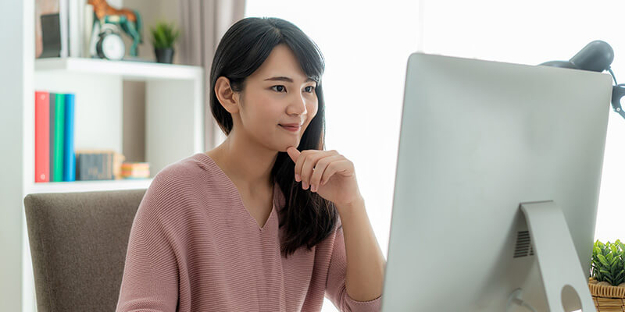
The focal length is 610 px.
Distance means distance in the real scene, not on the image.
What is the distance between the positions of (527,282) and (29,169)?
192 centimetres

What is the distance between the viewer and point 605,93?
0.94 metres

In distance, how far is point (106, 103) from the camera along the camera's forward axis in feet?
9.29

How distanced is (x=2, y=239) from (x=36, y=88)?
2.33ft

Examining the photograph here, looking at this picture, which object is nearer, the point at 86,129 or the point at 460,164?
the point at 460,164

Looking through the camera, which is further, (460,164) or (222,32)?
(222,32)

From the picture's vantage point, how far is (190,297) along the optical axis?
1146 millimetres

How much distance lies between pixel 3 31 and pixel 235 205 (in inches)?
57.6

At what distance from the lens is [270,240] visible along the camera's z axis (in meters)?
1.26

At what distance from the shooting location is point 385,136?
8.20 feet

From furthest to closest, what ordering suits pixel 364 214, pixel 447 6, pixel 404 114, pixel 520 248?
pixel 447 6
pixel 364 214
pixel 520 248
pixel 404 114

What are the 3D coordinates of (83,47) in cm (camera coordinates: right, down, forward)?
(-100, -47, 268)

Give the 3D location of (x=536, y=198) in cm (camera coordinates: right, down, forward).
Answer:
(31, 6, 86)

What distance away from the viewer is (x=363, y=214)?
3.98 ft

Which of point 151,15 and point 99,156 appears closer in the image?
point 99,156

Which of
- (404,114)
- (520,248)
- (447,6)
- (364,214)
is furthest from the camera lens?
(447,6)

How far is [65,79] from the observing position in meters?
2.70

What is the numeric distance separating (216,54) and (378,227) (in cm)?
147

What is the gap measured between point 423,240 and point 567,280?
262 mm

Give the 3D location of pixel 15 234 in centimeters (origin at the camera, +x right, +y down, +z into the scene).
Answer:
(-108, 29, 223)

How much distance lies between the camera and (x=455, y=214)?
30.2 inches

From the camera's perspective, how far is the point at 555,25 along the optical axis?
2.11 m

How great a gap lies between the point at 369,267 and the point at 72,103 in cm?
166
